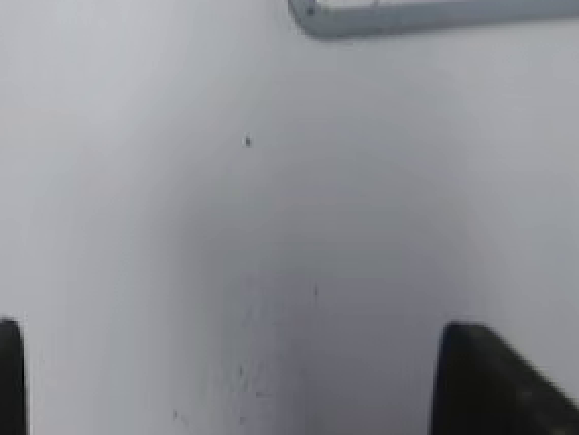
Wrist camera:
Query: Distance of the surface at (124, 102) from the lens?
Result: 12.0 in from the camera.
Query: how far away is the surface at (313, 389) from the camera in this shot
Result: 12.8 in or so.
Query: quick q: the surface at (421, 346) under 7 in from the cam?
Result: Nope.
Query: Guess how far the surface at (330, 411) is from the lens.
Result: I'd say 12.9 in.
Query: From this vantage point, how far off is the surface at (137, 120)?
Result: About 12.1 in from the camera.
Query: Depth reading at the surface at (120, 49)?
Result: Its depth is about 11.9 in.
